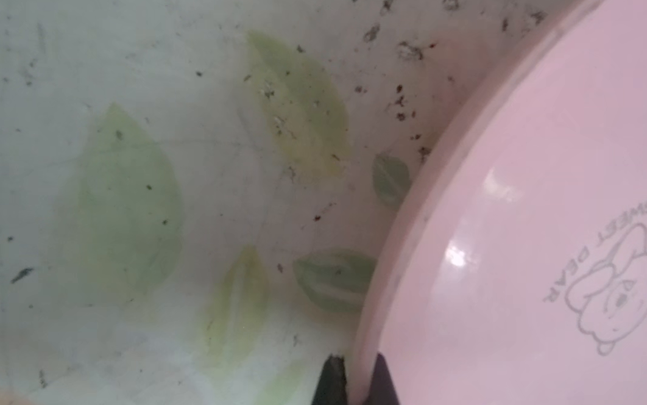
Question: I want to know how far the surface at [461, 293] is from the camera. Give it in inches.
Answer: 4.4 inches.

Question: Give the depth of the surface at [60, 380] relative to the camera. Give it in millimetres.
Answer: 118 millimetres.

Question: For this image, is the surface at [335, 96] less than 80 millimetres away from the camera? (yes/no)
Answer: No.

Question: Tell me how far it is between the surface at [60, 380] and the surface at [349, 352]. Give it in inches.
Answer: 3.1 inches.

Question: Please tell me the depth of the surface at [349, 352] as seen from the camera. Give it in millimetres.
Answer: 140 millimetres.

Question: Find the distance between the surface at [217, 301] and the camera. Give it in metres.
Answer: 0.124 metres.

